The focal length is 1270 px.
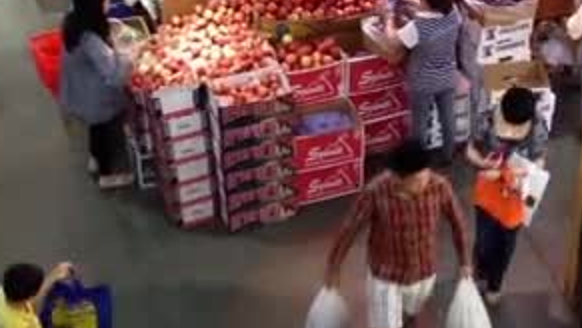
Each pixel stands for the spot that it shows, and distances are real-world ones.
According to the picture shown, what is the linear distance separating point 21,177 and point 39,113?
2.58 ft

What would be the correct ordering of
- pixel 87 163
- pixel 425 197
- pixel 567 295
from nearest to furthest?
pixel 425 197, pixel 567 295, pixel 87 163

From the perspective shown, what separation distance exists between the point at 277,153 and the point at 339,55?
2.64 ft

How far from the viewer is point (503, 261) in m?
7.36

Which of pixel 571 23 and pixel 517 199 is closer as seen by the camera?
pixel 517 199

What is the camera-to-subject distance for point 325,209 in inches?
330

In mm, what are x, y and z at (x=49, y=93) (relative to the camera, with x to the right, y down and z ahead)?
(-1814, -535, 9610)

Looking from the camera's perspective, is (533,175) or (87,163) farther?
(87,163)

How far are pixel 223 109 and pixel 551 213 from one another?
230 cm

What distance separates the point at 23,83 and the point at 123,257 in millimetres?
2304

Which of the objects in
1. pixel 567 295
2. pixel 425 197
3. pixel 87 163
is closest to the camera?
pixel 425 197

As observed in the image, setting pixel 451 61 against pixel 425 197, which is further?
pixel 451 61

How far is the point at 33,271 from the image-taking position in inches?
232

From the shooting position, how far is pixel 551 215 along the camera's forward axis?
8226 millimetres

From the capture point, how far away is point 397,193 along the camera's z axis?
596 centimetres

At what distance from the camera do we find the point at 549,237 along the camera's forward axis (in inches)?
317

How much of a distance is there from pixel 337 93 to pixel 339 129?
1.02 ft

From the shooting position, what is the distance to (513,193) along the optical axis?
22.8 feet

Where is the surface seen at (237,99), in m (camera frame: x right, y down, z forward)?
(-0.33, -0.40, 7.71)

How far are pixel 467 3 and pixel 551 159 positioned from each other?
1.24 meters

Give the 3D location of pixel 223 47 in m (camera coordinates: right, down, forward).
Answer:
(-0.43, -0.74, 8.03)

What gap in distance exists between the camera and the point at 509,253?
7.32 metres

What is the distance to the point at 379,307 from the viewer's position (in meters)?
6.37
